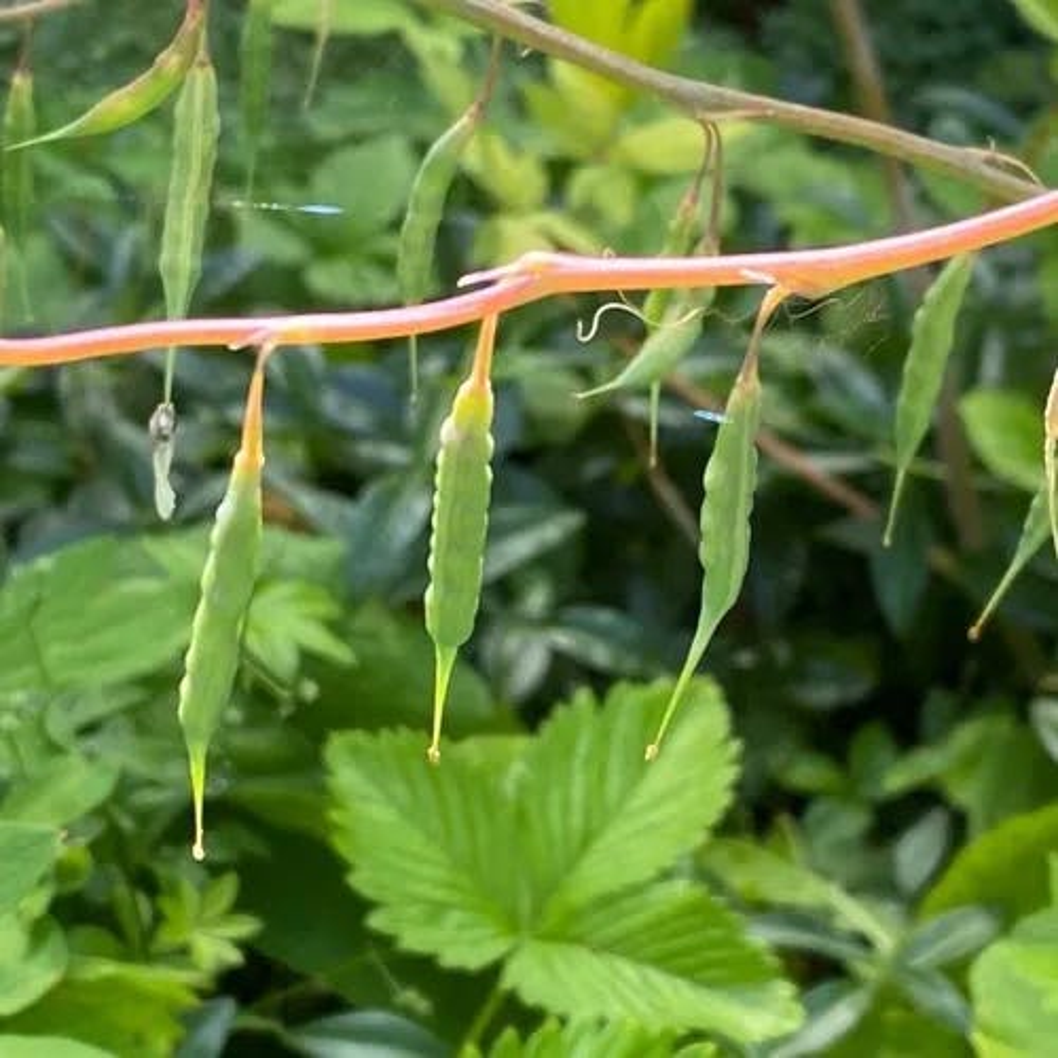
Distance (the young leaf at 657,968, the broad green leaf at 523,817) (cm): 2.7
line length the surface at 997,733 to the elongated seed pod at 225,599 (cm): 18.2
front-most of the broad green leaf at 523,817, the elongated seed pod at 225,599: elongated seed pod
closer to camera (the surface at 997,733 vs the surface at 439,769): surface at 439,769
the surface at 394,500/the surface at 504,908 closer to camera: surface at 504,908
